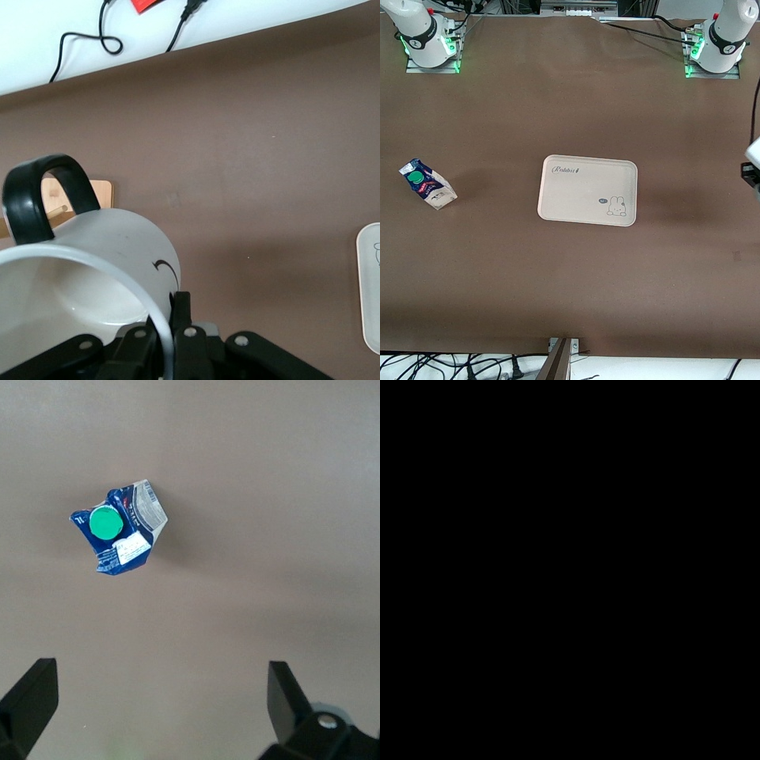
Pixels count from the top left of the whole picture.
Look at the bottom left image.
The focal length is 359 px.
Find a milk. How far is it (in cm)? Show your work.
Location: (117, 533)
Edge pixels: (107, 496), (143, 564)
Size in the image = √((143 − 107)² + (564 − 496)²) = 77 px
Physical size ≈ 7.7 cm
Depth = focal length × physical size / size in the image = 359 × 7.7 / 77 = 35.9 cm
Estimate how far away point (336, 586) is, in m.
0.569
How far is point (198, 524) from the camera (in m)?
0.551
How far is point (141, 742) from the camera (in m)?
0.630
